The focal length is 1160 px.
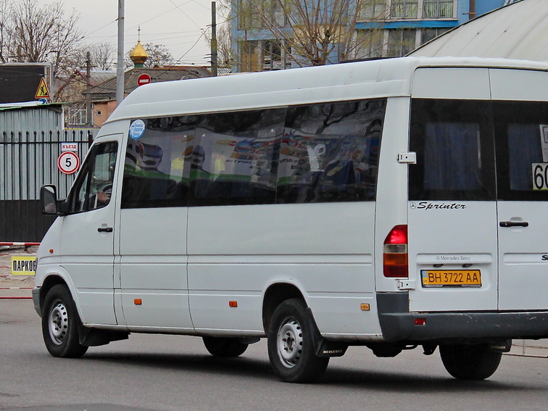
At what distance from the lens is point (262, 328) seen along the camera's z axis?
34.2 feet

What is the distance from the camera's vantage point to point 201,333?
1114cm

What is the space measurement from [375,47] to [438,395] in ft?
113

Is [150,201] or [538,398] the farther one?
[150,201]

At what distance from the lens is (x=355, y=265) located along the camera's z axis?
9.50 meters

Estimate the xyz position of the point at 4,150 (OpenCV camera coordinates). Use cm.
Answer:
(-624, -128, 2703)

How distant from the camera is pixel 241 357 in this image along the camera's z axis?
1316cm

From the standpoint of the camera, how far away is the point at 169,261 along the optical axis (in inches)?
447

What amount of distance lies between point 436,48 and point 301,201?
2647cm

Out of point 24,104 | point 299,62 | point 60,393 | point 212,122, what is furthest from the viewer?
point 299,62

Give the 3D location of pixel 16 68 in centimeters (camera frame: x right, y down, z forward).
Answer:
(-991, -527, 4485)

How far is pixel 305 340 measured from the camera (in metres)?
9.88

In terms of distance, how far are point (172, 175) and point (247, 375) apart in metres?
2.09

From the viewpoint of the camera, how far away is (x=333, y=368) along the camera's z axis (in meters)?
11.8

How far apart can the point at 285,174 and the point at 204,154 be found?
46.7 inches

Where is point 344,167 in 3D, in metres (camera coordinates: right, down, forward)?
(0.59, -0.32, 9.71)

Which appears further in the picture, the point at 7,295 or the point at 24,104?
the point at 24,104

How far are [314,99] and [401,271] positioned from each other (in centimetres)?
187

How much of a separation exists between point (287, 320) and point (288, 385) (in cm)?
58

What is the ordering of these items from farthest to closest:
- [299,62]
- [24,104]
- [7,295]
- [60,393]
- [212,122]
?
[299,62], [24,104], [7,295], [212,122], [60,393]

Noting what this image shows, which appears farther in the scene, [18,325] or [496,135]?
[18,325]

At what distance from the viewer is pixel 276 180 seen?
33.9 feet

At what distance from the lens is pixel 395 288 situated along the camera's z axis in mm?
9168
